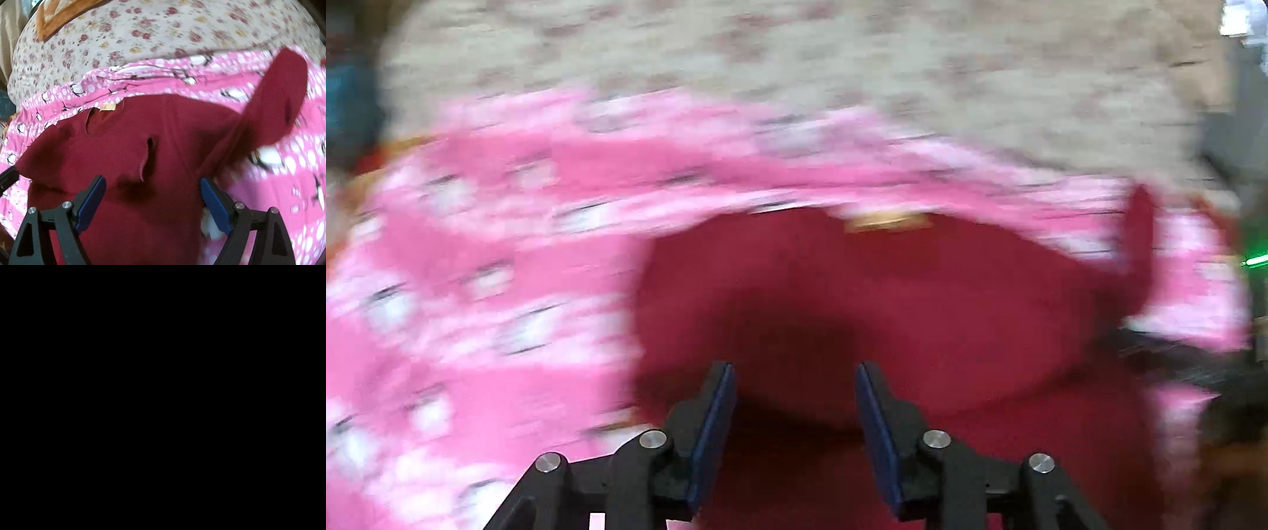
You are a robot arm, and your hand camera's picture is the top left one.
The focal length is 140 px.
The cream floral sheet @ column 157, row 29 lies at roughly 25 cm from the camera.
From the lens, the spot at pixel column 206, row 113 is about 18 cm away.
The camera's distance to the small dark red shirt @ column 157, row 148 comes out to 17 cm.
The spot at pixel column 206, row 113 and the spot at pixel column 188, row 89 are 10 cm apart.
